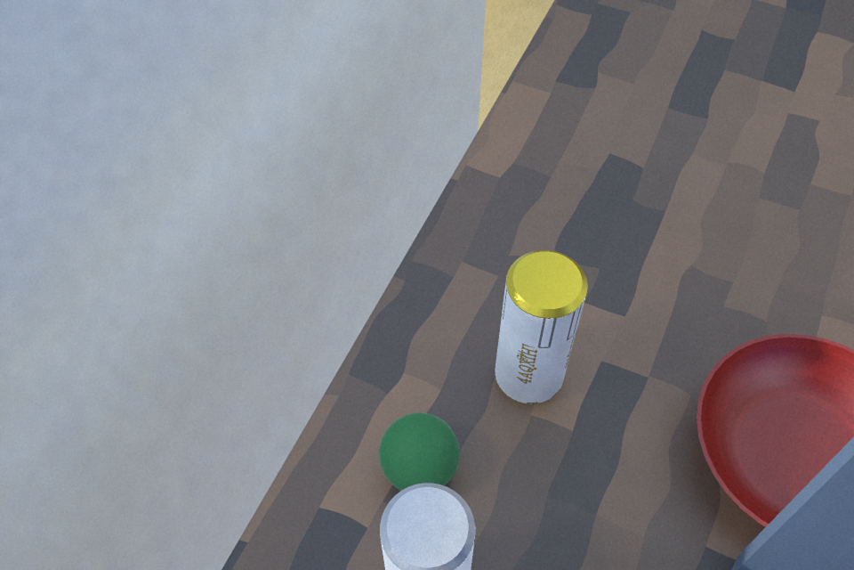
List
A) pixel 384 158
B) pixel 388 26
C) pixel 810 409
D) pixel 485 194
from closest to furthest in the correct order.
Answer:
pixel 810 409
pixel 485 194
pixel 388 26
pixel 384 158

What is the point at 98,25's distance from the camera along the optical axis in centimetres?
61.6

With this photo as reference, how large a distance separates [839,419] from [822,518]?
0.678 ft

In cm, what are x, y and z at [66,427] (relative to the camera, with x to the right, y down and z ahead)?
(-30.6, 12.1, 75.8)

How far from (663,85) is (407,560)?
0.565 m

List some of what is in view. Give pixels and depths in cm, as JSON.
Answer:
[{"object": "bowl", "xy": [776, 418], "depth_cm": 66.7}]

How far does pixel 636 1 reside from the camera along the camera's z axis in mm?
930

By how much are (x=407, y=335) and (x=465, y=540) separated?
0.249 metres

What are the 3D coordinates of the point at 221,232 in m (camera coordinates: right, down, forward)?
(-0.205, -0.052, 0.890)

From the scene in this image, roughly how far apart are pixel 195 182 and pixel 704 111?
479 mm

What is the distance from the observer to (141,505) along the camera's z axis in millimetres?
944

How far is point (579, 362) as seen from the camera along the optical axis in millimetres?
698

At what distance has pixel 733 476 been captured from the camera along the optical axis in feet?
2.080

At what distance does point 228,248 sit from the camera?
916 mm

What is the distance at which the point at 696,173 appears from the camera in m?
0.802

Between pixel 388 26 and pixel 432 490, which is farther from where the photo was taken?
pixel 388 26

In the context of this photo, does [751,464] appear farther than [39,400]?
No

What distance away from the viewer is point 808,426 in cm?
66.3
